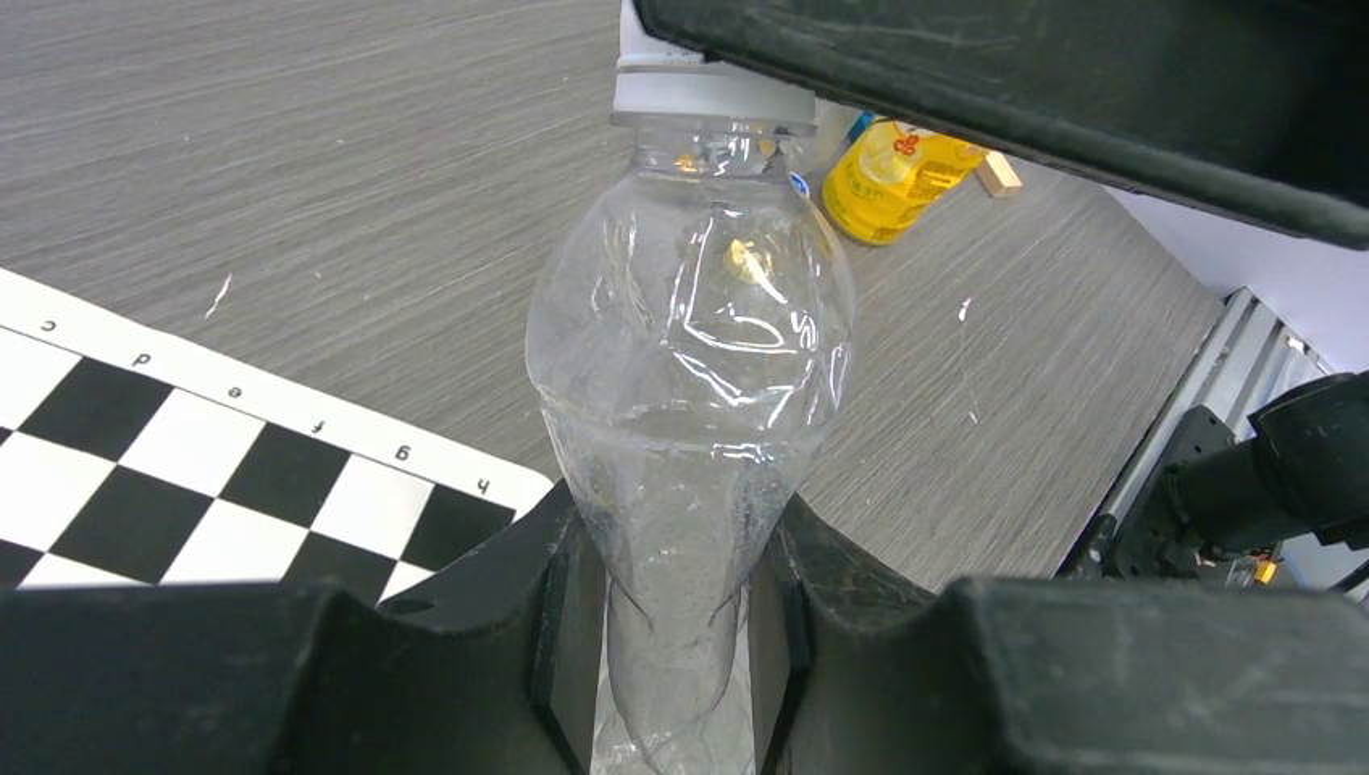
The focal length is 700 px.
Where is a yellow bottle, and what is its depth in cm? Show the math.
Pixel: (904, 162)
Endpoints: (860, 136), (929, 205)
Apparent size = √((929 − 860)² + (205 − 136)²) = 98 px
Physical size ≈ 6.2 cm
Depth = focal length × physical size ÷ apparent size = 700 × 6.2 ÷ 98 = 44.3 cm
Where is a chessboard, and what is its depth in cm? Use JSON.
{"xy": [197, 475], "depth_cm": 27.4}
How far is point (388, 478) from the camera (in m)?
0.30
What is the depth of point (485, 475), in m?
0.32
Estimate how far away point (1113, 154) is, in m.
0.07
